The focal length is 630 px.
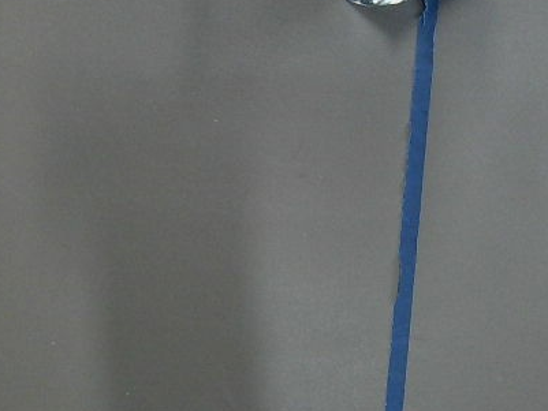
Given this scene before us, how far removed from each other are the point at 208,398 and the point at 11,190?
0.167 meters

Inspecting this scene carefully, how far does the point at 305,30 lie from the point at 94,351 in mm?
222

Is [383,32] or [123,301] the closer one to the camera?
[383,32]

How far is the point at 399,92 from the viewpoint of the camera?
0.343m

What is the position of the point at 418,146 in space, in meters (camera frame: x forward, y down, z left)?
(0.346, -0.032, -0.079)

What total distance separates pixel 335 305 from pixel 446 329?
0.063m

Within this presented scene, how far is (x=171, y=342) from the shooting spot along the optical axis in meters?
0.371

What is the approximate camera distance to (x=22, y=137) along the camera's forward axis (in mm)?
362

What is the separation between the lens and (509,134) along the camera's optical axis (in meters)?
0.341

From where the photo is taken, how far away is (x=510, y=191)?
0.345 meters

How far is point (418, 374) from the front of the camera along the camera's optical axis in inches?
14.26

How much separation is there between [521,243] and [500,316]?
4.2 centimetres

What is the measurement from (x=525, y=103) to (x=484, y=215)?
0.064 metres

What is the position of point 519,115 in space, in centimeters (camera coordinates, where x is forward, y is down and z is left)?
(34.0, -4.9, -13.2)

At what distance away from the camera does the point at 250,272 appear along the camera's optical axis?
1.189 feet

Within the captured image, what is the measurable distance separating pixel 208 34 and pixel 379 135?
0.110m

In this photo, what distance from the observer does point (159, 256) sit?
1.199ft

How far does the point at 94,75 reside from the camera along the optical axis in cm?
35.5

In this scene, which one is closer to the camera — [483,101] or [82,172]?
[483,101]

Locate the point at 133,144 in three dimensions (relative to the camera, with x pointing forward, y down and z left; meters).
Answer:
(0.358, -0.035, 0.080)
